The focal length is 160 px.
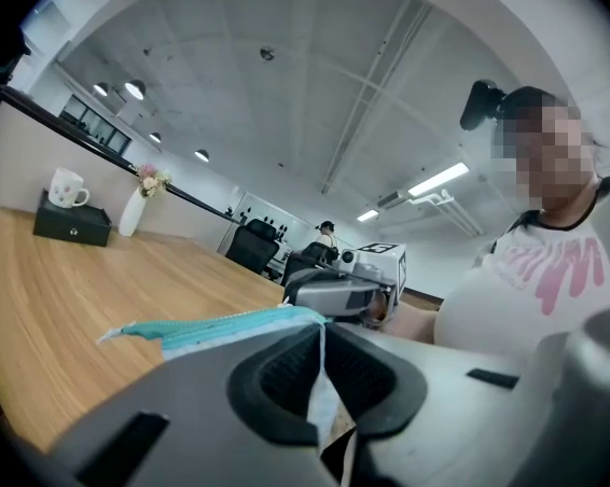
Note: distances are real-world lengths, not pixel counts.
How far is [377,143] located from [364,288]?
3347 millimetres

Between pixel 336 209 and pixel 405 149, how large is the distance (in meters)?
3.081

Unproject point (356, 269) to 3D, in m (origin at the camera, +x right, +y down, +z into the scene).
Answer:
(0.067, 0.035, 0.206)

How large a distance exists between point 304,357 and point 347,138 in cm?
366.8

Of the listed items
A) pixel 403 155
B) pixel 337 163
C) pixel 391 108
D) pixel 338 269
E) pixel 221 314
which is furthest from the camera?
pixel 337 163

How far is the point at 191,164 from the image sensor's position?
189.28 inches

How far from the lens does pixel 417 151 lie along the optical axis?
219.2 cm

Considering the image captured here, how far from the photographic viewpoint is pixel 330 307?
0.138 m

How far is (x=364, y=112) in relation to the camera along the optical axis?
2.052 m

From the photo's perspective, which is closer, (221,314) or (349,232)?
(221,314)

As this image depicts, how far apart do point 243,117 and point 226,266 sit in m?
4.438

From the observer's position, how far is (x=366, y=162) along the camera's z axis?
3158mm

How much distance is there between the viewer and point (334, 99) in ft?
7.301

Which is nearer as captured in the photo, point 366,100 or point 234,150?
point 366,100

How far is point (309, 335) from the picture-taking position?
89 mm

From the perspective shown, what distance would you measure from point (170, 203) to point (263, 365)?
3.373 feet

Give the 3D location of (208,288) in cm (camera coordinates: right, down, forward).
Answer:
(-35.8, 16.4, 54.9)

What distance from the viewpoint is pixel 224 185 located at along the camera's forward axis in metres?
4.962

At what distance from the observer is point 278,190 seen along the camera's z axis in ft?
16.846

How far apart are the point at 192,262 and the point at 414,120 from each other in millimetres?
3068

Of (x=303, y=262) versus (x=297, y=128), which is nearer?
(x=303, y=262)

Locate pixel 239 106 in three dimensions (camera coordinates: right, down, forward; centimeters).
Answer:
(-165.2, -333.4, 314.7)

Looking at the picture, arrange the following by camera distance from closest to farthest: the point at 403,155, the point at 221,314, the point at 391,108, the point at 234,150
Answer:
the point at 221,314, the point at 391,108, the point at 403,155, the point at 234,150
